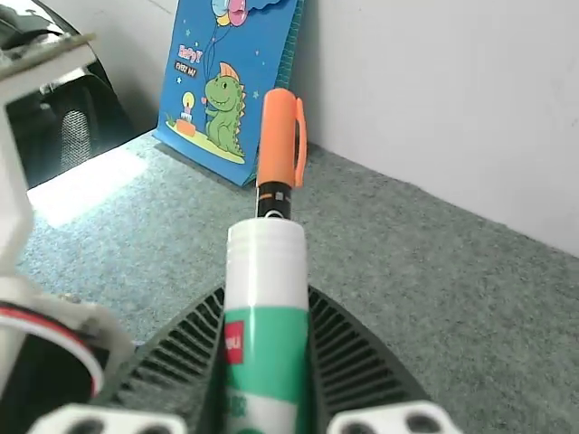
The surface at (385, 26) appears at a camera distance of 16 in.
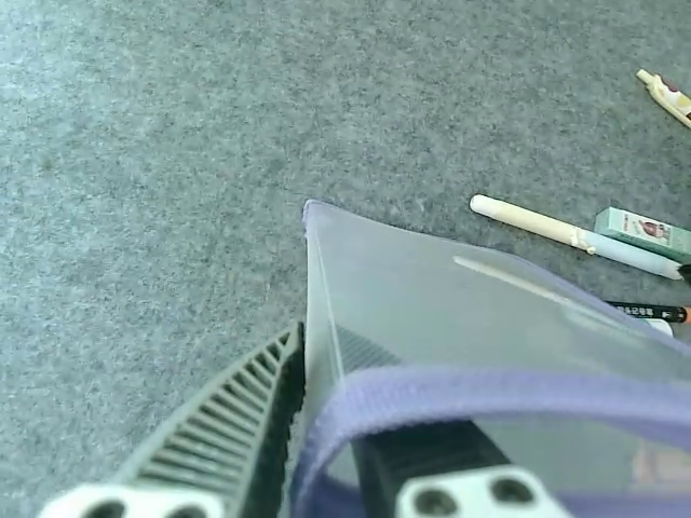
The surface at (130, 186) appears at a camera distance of 11 in.
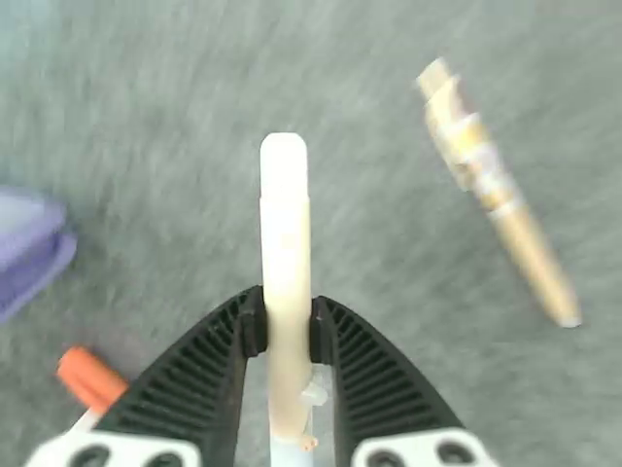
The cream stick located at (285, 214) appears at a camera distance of 5 in.
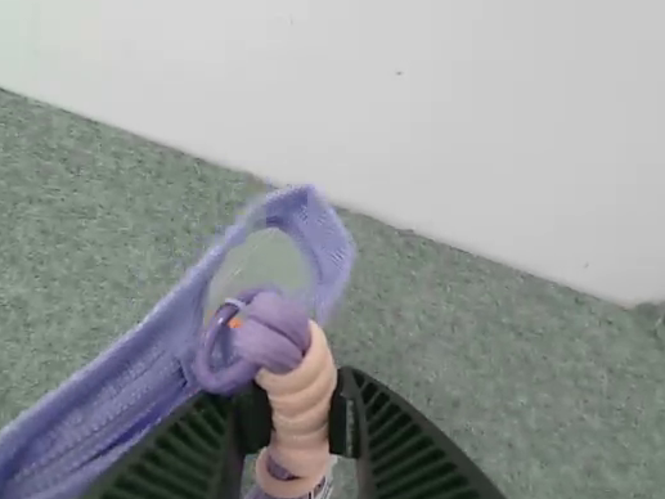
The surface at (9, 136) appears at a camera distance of 16 in.
